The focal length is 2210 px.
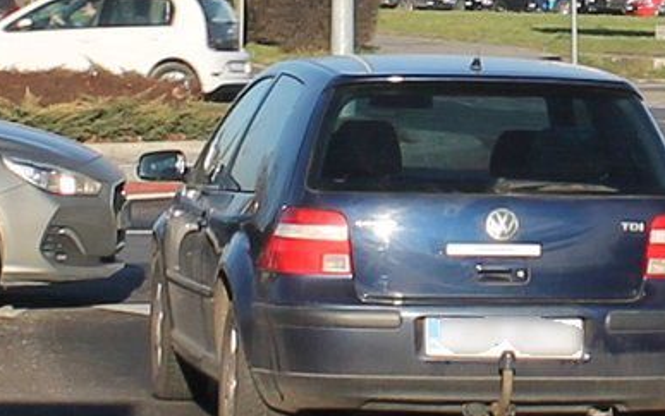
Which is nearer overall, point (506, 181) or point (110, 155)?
point (506, 181)

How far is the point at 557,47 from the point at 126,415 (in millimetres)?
36486

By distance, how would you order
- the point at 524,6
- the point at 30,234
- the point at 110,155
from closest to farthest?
the point at 30,234
the point at 110,155
the point at 524,6

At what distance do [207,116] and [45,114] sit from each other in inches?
76.7

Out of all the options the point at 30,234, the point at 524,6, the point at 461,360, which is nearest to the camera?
the point at 461,360

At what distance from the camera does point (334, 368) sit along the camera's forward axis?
25.0 feet

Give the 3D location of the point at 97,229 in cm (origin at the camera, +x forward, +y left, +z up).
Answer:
(1220, 129, -12)

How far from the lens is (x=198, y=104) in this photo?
74.0ft

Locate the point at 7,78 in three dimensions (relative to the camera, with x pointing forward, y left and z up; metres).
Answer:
(22.18, 3.22, 1.29)

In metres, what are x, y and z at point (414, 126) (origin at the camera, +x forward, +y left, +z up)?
(8.01, -0.30, 0.30)

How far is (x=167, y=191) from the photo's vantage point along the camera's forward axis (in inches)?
750

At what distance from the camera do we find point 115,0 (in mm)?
26878

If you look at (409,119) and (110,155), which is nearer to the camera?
(409,119)

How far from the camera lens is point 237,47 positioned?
1074 inches

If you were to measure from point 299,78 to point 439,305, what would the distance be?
1.39 m

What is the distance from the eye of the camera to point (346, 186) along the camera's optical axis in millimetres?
7792

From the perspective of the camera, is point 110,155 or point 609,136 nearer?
point 609,136

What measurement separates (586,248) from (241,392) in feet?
4.50

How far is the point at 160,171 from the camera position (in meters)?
9.99

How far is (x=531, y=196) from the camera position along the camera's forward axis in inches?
305

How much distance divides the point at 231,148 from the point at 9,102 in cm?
1170

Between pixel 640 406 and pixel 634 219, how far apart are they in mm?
670

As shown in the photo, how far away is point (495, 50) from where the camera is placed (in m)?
43.9
